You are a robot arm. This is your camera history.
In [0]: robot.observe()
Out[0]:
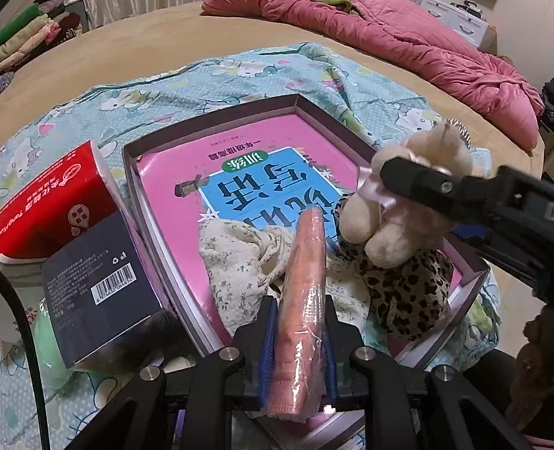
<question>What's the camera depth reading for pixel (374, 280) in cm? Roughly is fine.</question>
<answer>14 centimetres</answer>
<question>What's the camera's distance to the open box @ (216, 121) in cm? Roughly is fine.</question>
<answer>28 centimetres</answer>
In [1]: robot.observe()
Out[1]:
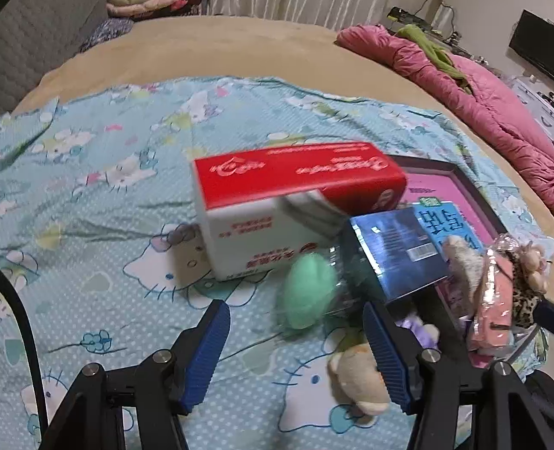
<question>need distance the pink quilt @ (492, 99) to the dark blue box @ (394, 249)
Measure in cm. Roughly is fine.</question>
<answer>102 centimetres</answer>
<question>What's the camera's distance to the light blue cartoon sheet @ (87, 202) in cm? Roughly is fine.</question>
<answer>23 centimetres</answer>
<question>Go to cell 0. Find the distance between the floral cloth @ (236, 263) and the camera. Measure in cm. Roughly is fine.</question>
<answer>13 centimetres</answer>
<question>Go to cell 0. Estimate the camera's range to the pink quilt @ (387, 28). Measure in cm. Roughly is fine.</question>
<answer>56 centimetres</answer>
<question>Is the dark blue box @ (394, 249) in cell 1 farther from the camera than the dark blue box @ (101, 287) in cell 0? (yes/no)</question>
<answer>yes</answer>
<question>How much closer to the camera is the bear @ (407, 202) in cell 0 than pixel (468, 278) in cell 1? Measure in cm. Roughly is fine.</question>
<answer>6 centimetres</answer>
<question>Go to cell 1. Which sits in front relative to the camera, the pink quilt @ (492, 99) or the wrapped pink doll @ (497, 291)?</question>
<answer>the wrapped pink doll</answer>
